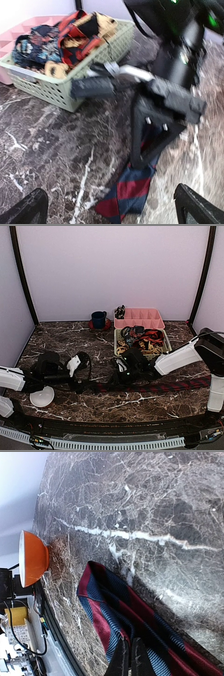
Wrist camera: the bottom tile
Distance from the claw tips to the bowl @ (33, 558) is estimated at 0.247 m.
